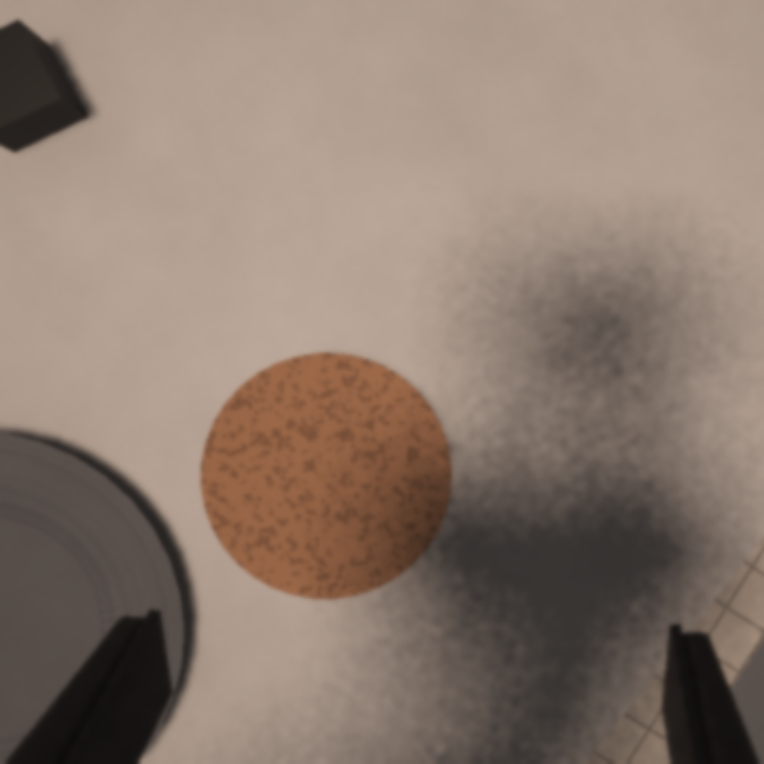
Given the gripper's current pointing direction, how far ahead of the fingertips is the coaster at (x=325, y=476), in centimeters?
Around 26.3 centimeters forward.
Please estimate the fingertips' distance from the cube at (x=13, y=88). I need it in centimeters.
Roughly 32.7 centimeters.
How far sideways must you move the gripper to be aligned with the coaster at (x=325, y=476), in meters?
Best guess: 0.070 meters to the left.
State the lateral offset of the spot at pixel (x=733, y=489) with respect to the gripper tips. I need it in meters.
0.088 meters to the right.
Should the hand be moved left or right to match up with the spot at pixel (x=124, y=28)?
Left, that's it.
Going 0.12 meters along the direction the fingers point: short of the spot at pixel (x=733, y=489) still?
Yes
